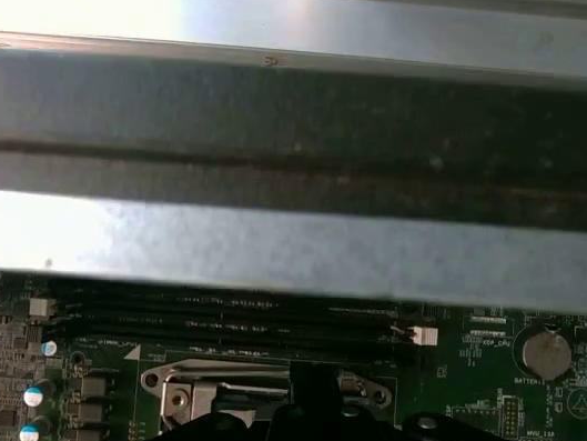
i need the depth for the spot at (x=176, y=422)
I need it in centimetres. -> Around 17.6 centimetres
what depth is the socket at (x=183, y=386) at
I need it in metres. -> Around 0.175 metres
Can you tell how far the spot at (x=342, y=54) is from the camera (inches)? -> Around 8.5 inches
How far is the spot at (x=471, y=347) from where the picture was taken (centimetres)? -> Around 18.5 centimetres
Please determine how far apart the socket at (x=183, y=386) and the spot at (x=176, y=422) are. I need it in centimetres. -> Around 1.5 centimetres
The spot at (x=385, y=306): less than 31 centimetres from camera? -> Yes
